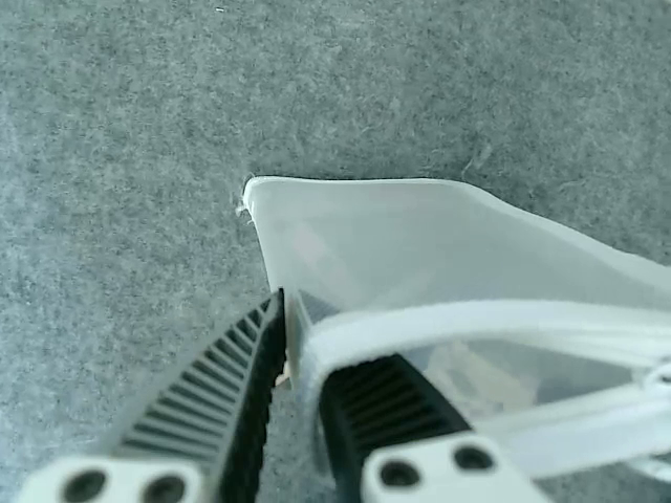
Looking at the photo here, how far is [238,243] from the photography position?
27.9cm

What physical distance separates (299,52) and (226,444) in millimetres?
256

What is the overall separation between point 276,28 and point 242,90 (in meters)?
0.043

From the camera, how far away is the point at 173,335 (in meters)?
0.275

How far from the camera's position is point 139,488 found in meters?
0.068

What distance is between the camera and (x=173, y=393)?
94 mm

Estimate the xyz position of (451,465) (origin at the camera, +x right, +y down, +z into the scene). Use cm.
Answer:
(1.8, 3.2, 7.3)

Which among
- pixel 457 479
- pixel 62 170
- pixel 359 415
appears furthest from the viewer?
pixel 62 170

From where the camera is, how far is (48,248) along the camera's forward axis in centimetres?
26.6

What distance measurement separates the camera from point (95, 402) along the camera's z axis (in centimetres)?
26.9

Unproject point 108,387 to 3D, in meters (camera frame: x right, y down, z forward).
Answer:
(-0.129, 0.075, 0.270)

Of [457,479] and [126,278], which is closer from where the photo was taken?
[457,479]

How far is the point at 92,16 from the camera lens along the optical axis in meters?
0.271

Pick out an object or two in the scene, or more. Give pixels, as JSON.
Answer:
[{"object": "translucent pouch", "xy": [440, 253]}]

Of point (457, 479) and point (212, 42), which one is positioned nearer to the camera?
point (457, 479)

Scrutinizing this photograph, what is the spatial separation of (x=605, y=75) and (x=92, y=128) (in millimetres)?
319

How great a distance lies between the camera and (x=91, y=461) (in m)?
0.073

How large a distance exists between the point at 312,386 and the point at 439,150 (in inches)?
8.81
